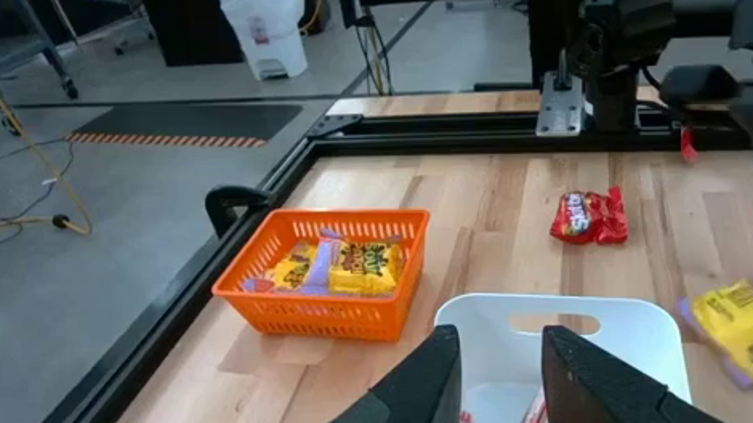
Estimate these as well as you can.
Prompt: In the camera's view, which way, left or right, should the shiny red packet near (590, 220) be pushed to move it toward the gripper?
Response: Left

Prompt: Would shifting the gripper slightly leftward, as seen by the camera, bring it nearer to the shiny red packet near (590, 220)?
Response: No

